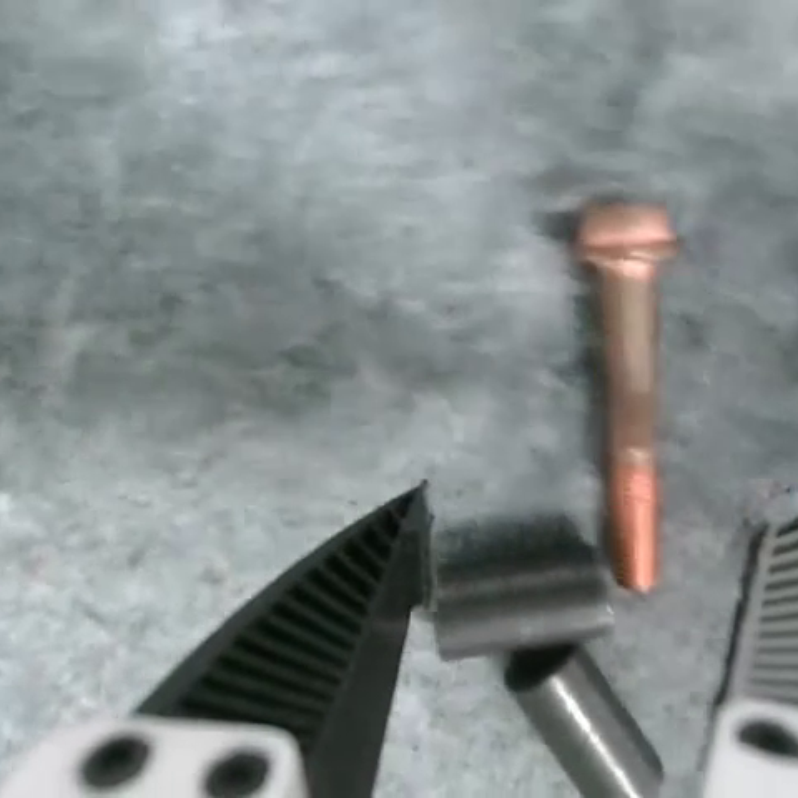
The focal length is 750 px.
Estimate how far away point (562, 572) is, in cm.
14.7
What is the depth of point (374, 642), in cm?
10.2
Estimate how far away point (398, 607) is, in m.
0.113
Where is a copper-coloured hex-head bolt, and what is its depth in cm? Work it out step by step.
Position in the image: (624, 240)
Edge pixels: (626, 205), (626, 587)
Size in pixels = 587 - 205 = 382 px
Physical size ~ 7.5 cm
Distance from the camera = focal length * physical size / size in pixels = 750 * 7.5 / 382 = 14.7 cm
